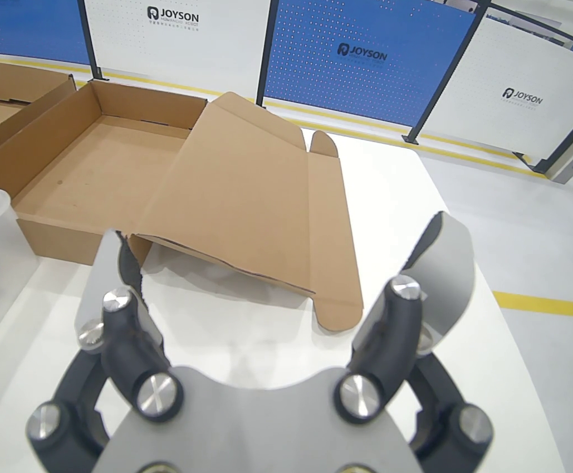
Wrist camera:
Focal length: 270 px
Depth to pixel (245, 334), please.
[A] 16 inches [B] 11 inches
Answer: [B] 11 inches
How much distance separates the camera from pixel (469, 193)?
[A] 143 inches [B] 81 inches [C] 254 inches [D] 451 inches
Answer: [B] 81 inches
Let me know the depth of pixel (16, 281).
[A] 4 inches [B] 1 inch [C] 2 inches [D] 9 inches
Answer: [D] 9 inches
